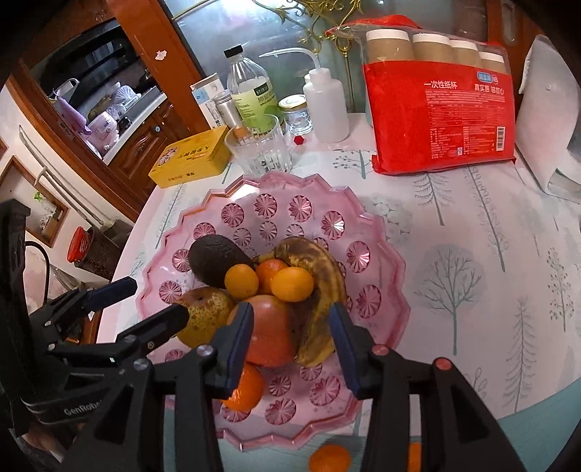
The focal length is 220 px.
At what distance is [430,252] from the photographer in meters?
0.221

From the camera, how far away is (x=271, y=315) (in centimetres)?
17.5

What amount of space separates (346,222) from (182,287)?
0.203 metres

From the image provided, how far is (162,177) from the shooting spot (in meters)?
0.400

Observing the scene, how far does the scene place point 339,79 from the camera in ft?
1.143

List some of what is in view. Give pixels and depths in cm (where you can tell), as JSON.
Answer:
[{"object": "drinking glass", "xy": [260, 149]}, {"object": "spotted pear", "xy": [203, 316], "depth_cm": 18.6}, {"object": "brown banana", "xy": [320, 283], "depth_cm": 19.0}, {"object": "loose orange", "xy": [328, 457]}, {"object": "pink cut-glass fruit bowl", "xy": [377, 254]}, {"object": "avocado", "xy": [214, 257], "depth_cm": 21.7}]

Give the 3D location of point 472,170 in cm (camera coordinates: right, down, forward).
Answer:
(28.8, -12.6, 24.9)

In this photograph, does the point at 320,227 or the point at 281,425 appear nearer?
the point at 281,425

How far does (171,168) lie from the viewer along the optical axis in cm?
37.5

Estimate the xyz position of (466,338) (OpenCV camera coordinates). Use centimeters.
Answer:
(18.6, 9.5, 16.7)

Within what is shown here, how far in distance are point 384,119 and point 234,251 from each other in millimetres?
235

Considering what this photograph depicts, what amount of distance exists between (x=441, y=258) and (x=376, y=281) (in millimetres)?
110

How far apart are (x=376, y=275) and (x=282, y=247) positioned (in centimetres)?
10.2

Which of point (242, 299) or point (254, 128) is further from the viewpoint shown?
point (254, 128)

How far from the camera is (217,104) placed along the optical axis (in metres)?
0.340

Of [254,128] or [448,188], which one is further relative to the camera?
[254,128]

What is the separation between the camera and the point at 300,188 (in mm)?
234

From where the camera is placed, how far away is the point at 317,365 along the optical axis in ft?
0.585
